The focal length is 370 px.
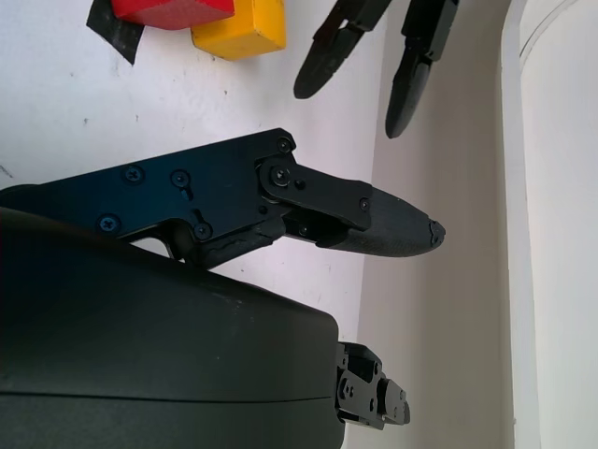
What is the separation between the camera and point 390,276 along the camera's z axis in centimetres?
65.5

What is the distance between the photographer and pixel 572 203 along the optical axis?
684mm

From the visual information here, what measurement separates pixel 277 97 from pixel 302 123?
56 mm

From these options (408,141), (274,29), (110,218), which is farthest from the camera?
(408,141)

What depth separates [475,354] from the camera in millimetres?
598

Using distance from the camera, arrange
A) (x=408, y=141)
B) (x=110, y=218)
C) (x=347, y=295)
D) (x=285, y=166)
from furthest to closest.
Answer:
(x=408, y=141) > (x=347, y=295) > (x=285, y=166) > (x=110, y=218)

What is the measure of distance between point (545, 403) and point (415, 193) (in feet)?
1.35

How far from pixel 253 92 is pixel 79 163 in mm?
173

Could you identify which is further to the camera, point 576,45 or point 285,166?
point 576,45

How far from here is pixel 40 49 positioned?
0.510ft

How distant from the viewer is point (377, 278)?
65.4 centimetres

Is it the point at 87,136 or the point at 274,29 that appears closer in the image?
the point at 87,136

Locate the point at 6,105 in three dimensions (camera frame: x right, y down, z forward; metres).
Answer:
(-0.119, -0.048, 0.144)

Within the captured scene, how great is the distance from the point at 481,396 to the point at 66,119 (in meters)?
0.65

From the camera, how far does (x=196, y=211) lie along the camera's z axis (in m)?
0.08

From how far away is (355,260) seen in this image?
0.58m

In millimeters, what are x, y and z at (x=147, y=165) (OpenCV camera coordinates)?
(-33, -13, 76)

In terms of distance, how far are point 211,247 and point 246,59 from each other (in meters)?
0.26

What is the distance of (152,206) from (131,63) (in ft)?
0.53

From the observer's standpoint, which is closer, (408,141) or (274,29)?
(274,29)

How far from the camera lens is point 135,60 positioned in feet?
0.66

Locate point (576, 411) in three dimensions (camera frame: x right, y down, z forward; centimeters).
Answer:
(42.9, 29.4, 57.8)

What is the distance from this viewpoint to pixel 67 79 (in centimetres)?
16.6
